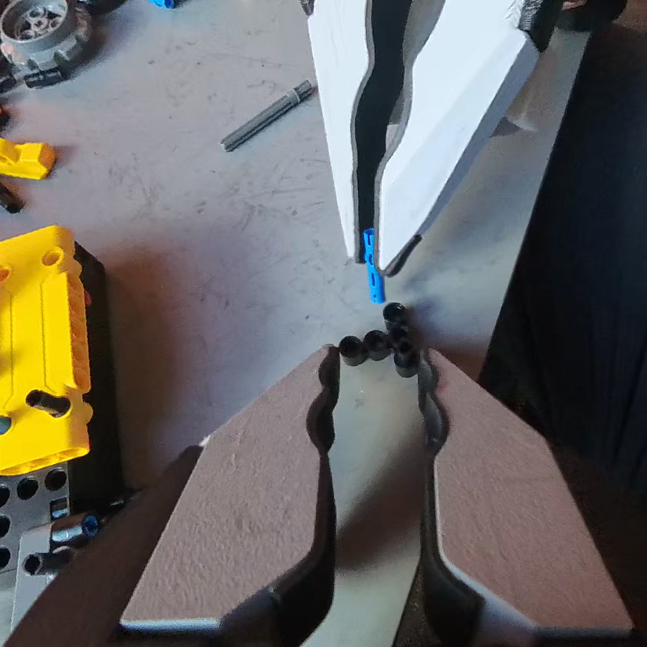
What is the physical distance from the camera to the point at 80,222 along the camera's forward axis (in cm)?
21.0

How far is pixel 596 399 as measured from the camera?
0.742ft

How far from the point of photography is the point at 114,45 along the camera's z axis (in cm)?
25.2

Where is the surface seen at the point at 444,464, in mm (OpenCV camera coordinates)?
(24, 27, 85)

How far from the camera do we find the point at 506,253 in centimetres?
16.3

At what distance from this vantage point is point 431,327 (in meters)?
0.157

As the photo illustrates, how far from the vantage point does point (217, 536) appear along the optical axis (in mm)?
74

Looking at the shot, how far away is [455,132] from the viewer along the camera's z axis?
122 millimetres

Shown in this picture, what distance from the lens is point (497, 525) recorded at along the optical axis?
0.070 metres

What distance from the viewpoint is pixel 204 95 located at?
0.743 ft

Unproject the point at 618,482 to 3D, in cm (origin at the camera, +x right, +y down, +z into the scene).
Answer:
(14.5, 7.8, 20.6)
